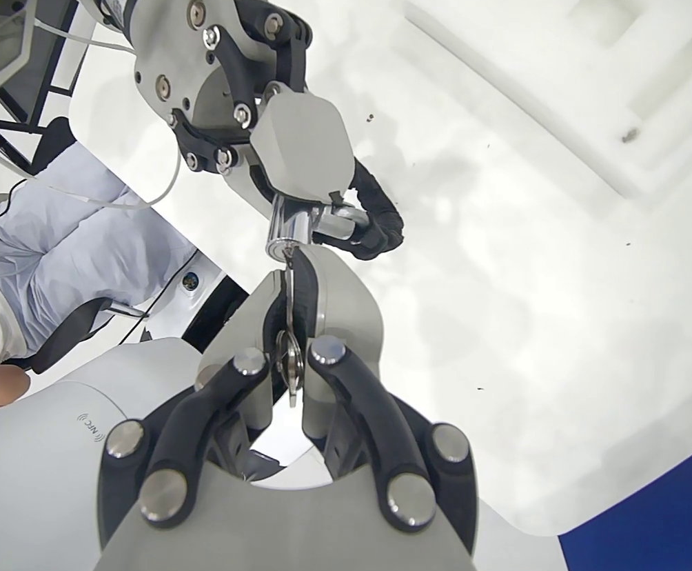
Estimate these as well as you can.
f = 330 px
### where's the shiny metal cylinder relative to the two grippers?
It's at the upper gripper, just beyond the fingertips of the near gripper.

### Tell me the distance between the camera and the white foam tray at 565,55. Use cm.
30.8 cm, roughly.

### Estimate the real-world distance between the point at 557,67 and the white foam tray at 565,55. Use cm.
It comes to 1.3 cm.

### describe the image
Two grey robot grippers meet over a white surface, the near one pinching a thin metal piece against a silver cylinder at the other, with a seated person's legs visible at the left.

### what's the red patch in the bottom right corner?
It's blue, not red.

